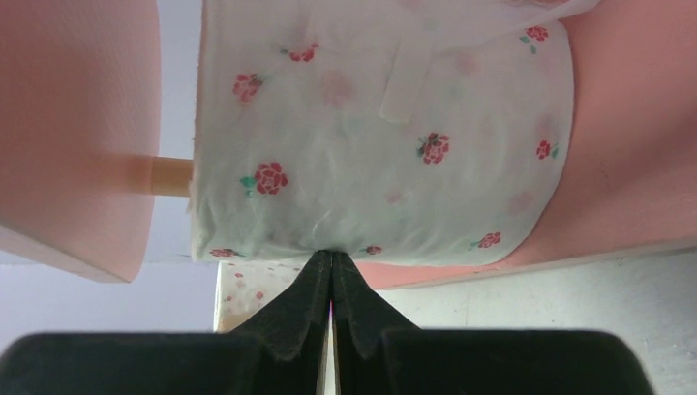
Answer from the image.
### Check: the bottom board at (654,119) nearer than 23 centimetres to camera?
Yes.

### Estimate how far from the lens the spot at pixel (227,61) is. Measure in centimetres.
10.7 centimetres.

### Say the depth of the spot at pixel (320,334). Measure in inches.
2.9 inches.

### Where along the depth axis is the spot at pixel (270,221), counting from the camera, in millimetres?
120 millimetres.

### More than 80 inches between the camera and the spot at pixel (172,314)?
No.

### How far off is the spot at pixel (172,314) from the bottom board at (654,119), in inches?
35.0 inches.

